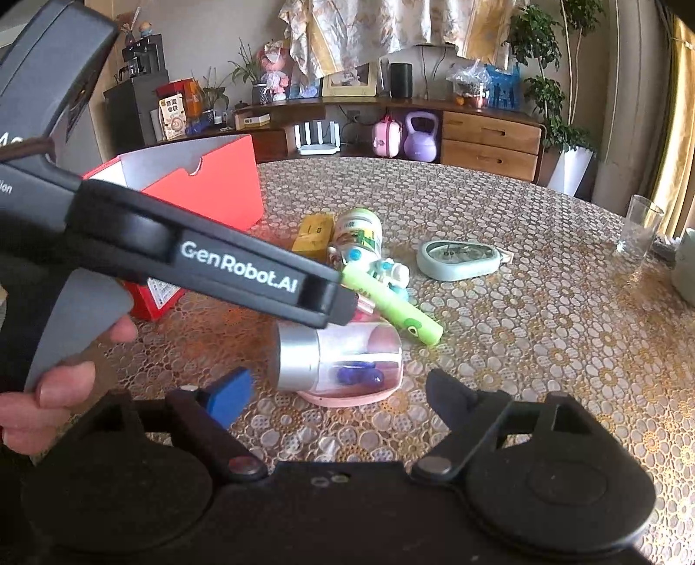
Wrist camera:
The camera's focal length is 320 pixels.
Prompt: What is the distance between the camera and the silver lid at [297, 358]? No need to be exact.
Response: Roughly 0.15 meters.

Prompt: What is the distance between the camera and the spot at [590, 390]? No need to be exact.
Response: Roughly 0.17 meters.

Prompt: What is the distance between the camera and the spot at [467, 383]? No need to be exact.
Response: Roughly 0.19 meters.

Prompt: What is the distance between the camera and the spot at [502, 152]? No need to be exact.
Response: Roughly 1.33 meters.

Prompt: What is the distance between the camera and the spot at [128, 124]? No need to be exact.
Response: Roughly 1.79 meters.

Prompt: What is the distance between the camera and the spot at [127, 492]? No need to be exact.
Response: Roughly 0.04 meters.

